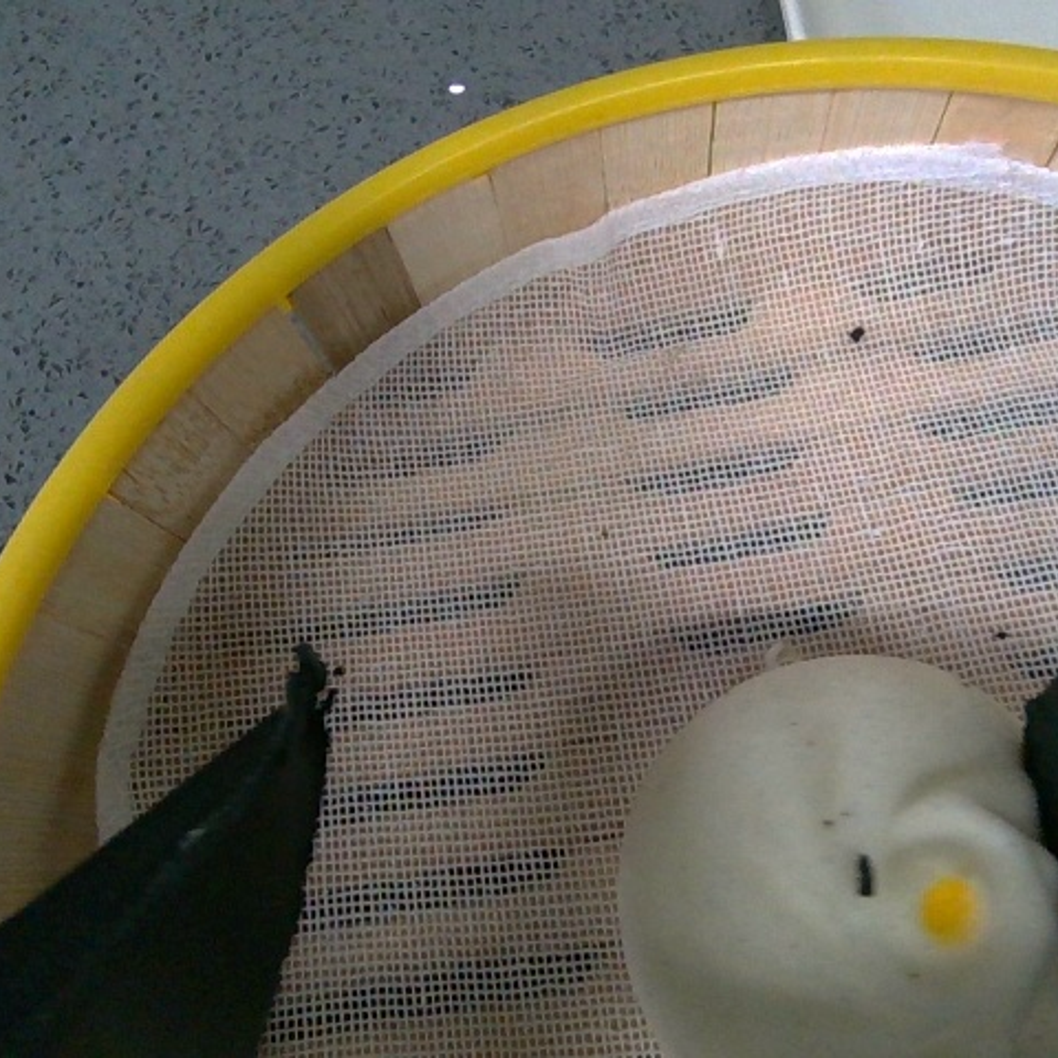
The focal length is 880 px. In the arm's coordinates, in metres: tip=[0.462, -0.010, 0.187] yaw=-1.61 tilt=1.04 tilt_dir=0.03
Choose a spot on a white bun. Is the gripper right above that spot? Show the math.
White bun: at (876, 862)
Going straight down, the gripper lands at: (664, 726)
Gap right in the picture ~ 0.020 m
Gap up in the picture ~ -0.017 m
Picture right, in the arm's axes = (cos(yaw), sin(yaw)) = (cos(-1.61), sin(-1.61)) = (-0.039, -0.999)
Picture up, in the arm's axes = (-sin(yaw), cos(yaw)) = (0.999, -0.039)
Move = gap right * picture right + gap up * picture up = 0.020 * (-0.039, -0.999) + (-0.017) * (0.999, -0.039) = (-0.018, -0.019) m
Goal = tip + move = (0.462, -0.010) + (-0.018, -0.019) = (0.444, -0.029) m
Distance to move = sqrt((-0.018)**2 + (-0.019)**2) = 0.026 m
Lined up (within 0.02 m)? 0.026 >= 0.02, so no
